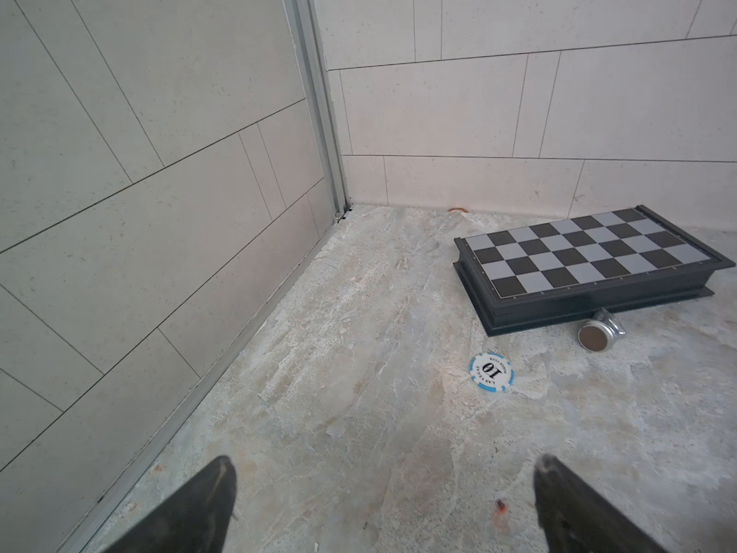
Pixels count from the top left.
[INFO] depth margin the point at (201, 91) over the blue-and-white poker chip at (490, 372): 3.2 inches
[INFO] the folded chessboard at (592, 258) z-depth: 12.9 inches
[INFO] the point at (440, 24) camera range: 16.5 inches
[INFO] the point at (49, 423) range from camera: 10.5 inches
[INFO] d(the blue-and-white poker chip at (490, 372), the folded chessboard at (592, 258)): 6.7 inches
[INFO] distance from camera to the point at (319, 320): 14.6 inches
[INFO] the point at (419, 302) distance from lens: 14.6 inches
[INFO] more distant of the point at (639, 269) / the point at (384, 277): The point at (384, 277)
